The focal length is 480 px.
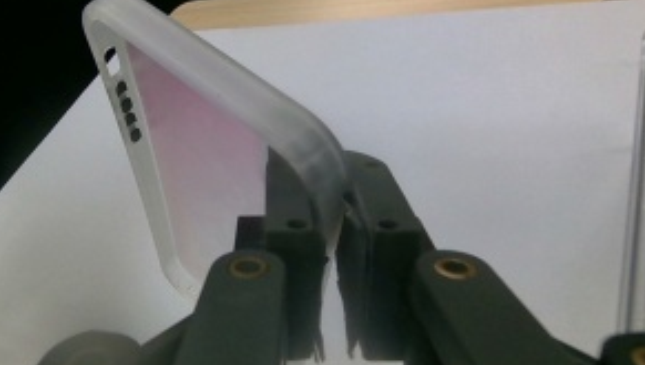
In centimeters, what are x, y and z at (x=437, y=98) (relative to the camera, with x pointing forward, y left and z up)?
(33.4, -7.8, 5.8)

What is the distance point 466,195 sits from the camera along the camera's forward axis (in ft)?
0.926

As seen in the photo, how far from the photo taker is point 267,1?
0.557m

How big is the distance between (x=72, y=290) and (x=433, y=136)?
290mm

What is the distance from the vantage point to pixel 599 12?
32.5 centimetres

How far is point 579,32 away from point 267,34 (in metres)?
0.271

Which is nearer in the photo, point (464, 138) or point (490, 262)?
point (490, 262)

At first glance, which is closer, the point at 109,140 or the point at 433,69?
the point at 433,69

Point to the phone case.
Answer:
(187,147)

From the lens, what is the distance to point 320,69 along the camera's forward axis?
40.3cm

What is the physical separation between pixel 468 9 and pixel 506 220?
0.729 ft

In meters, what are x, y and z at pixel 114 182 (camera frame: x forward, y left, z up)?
(0.421, 0.189, 0.000)

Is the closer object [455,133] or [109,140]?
[455,133]

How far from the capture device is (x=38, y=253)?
40.2 cm

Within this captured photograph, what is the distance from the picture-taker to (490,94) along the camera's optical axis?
1.047 ft

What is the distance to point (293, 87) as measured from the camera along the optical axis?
0.402 m

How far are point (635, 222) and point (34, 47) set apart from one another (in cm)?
106.3

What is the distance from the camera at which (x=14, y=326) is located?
358 millimetres
